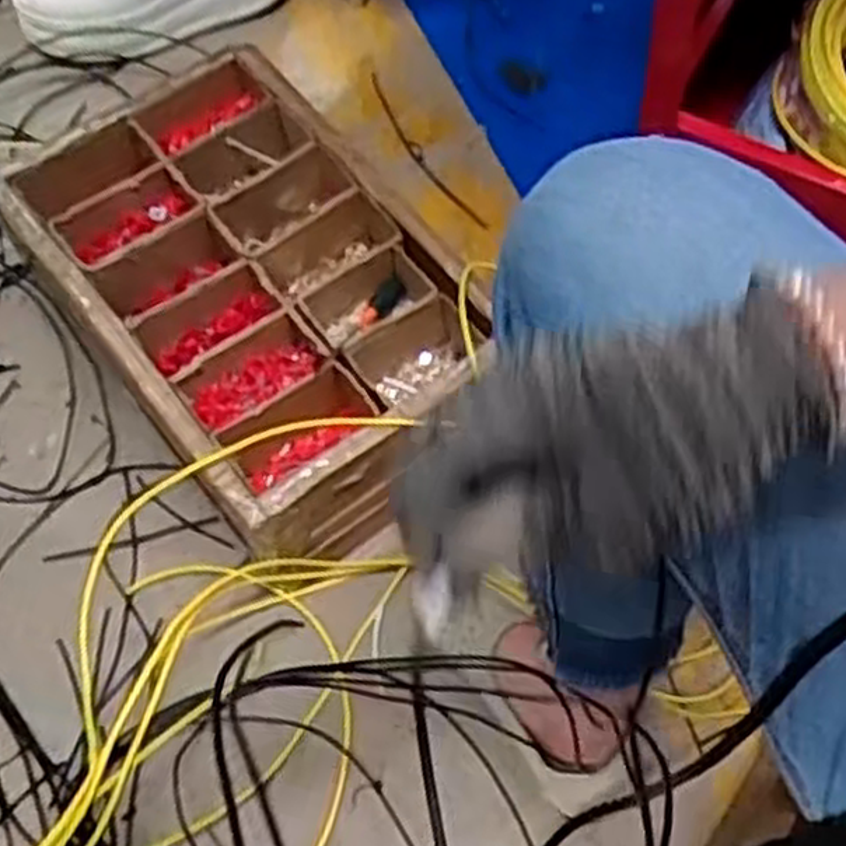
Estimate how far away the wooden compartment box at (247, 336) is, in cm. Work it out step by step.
Opposite edges: (69, 135), (381, 531)
Actual size ~ 39.5 cm
Size in the image = sqrt((381 - 69)**2 + (531 - 135)**2) = 504 px
Focal length ~ 1070 px
Depth = focal length * actual size / size in the image = 1070 * 39.5 / 504 = 83.9 cm
